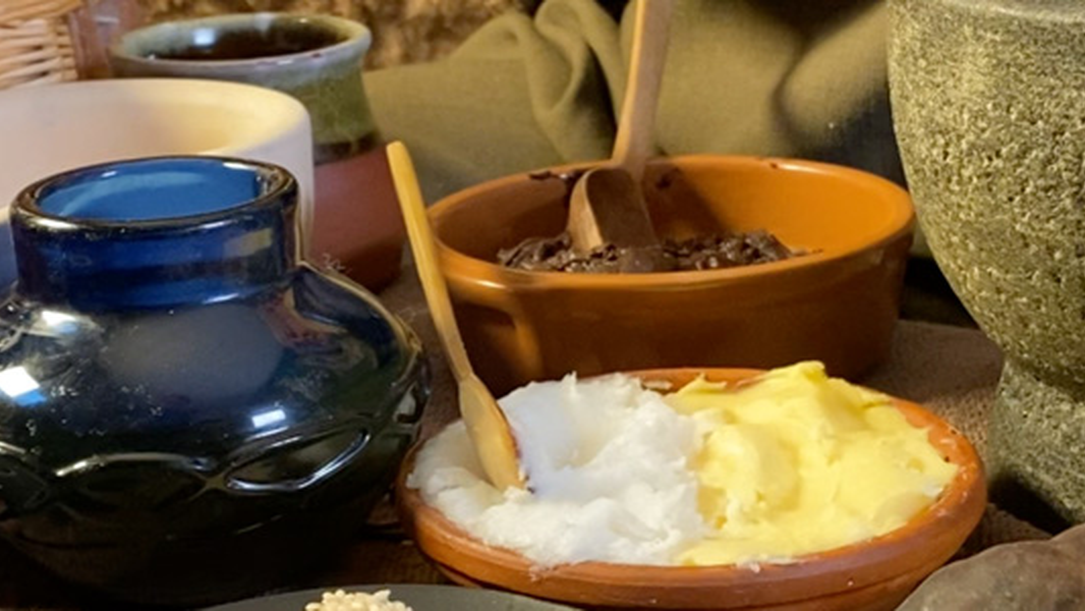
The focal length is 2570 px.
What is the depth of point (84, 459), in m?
0.60
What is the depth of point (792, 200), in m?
0.81
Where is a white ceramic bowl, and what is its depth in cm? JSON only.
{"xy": [55, 143], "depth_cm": 79.6}
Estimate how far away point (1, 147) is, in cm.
78.1
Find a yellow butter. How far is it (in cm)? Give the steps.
Pixel: (803, 465)
Edges: (693, 467), (955, 465)
Size in pixels = √((955 - 693)² + (467 - 465)²) = 262 px
Actual size ≈ 6.3 cm
Depth = focal length · actual size / size in pixels = 2570 · 6.3 / 262 = 61.8 cm
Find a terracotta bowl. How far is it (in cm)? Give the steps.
Pixel: (687, 304)
Edges: (450, 290), (906, 259)
Size in pixels = √((906 - 450)² + (290 - 259)²) = 457 px
Actual size ≈ 12.9 cm
Depth = focal length · actual size / size in pixels = 2570 · 12.9 / 457 = 72.5 cm
